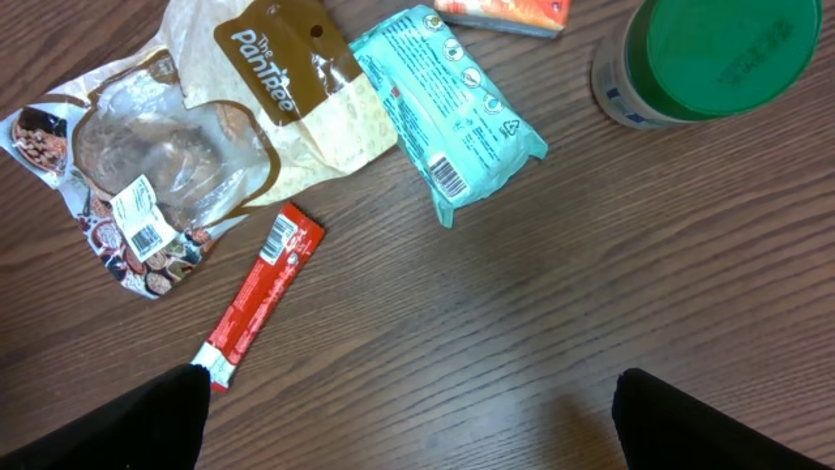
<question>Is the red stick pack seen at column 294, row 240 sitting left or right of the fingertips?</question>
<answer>Left, as far as I can tell.</answer>
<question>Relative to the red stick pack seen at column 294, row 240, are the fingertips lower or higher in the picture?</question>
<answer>The fingertips are lower in the picture.</answer>
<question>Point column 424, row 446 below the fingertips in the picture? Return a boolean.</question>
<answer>True.</answer>
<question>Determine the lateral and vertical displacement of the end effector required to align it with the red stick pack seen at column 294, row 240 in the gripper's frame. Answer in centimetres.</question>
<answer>It's 8.3 cm left and 5.4 cm down in the gripper's frame.</answer>
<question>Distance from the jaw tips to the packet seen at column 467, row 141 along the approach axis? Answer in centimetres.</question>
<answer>17.9 cm.</answer>
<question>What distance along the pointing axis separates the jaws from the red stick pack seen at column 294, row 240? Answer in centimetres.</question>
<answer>Something like 18.8 cm.</answer>
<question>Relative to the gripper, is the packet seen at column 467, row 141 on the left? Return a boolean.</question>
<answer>false</answer>
